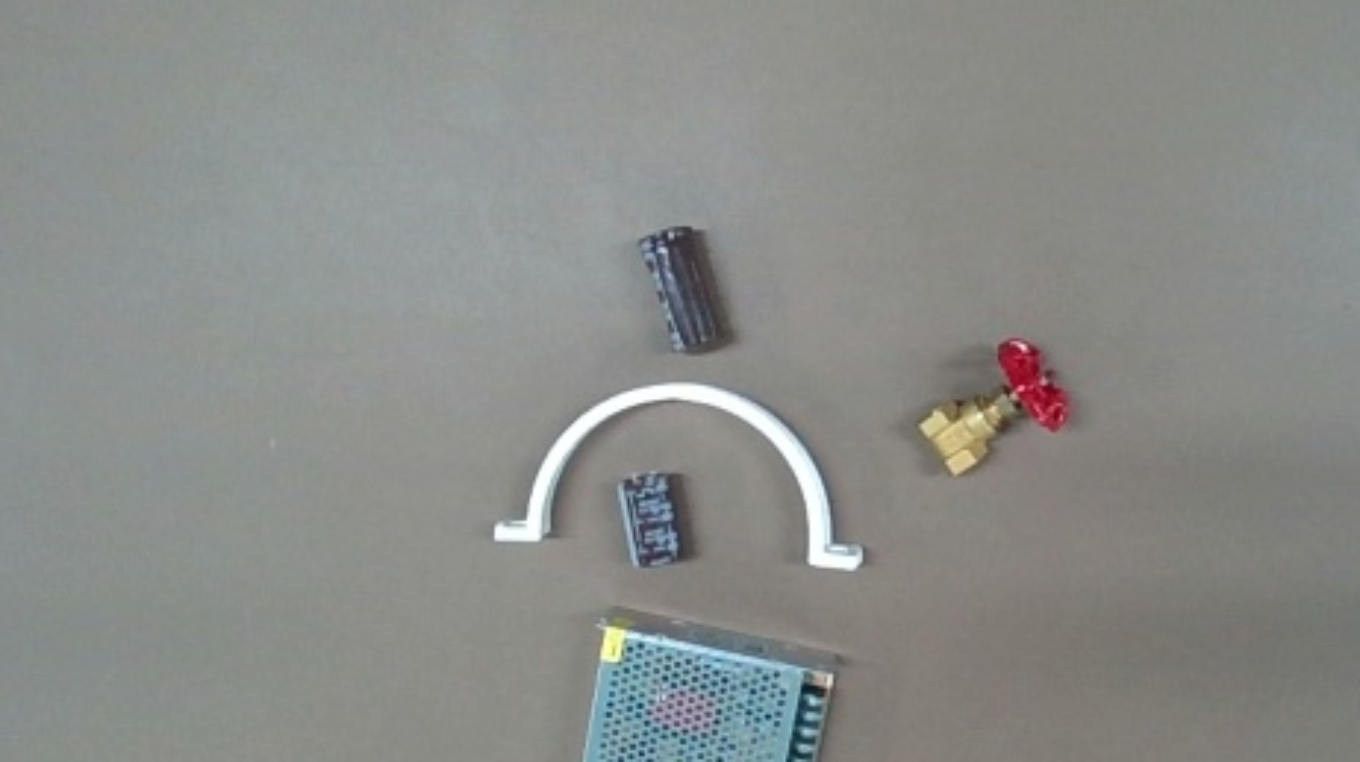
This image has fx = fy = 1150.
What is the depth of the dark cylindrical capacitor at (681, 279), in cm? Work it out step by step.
Real span: about 6.3 cm
Edge pixels: (666, 232), (704, 349)
Apparent span = sqrt((704 - 666)^2 + (349 - 232)^2) = 123 px
Depth = focal length * real span / apparent span = 1150 * 6.3 / 123 = 58.9 cm
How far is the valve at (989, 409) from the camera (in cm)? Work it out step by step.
Real span: about 7.0 cm
Edge pixels: (933, 445), (1048, 374)
Apparent span = sqrt((1048 - 933)^2 + (445 - 374)^2) = 135 px
Depth = focal length * real span / apparent span = 1150 * 7.0 / 135 = 59.6 cm
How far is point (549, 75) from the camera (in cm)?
60.0
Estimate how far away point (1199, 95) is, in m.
0.584
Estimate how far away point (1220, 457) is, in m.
0.614
